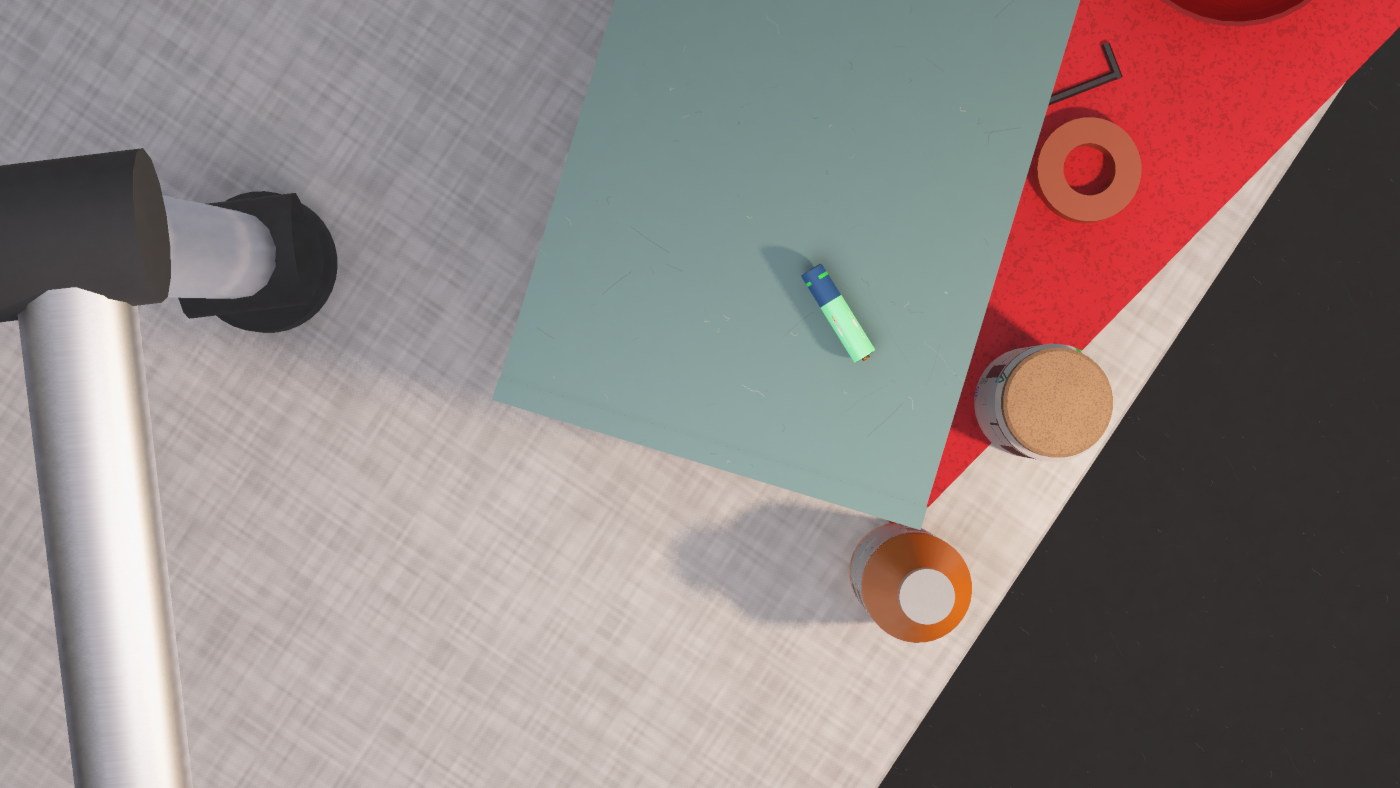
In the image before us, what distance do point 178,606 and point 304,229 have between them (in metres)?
0.257

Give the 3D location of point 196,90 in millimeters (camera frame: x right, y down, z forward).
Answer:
(-312, -188, 1564)

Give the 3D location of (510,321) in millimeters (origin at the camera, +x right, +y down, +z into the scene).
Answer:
(-117, -45, 1564)

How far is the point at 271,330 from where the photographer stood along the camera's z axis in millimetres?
1533

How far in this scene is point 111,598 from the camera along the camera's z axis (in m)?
1.054

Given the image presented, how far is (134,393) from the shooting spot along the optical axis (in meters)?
1.057

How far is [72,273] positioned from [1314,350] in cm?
165.1

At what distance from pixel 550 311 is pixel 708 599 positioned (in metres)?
0.507

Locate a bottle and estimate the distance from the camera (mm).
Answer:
[910, 582], 1368 mm

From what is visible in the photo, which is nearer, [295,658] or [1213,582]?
[295,658]

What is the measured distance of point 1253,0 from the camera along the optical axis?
1.547 meters

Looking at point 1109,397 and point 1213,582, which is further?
point 1213,582

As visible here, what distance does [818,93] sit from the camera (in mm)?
1089

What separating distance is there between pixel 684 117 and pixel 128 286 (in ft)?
0.805

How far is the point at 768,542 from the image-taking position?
1564 mm

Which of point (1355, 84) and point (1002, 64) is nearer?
point (1002, 64)

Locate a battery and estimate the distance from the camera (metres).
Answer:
(838, 313), 1.078 metres

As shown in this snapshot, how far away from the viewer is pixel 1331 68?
5.128 ft

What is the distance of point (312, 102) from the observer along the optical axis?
1.564 m
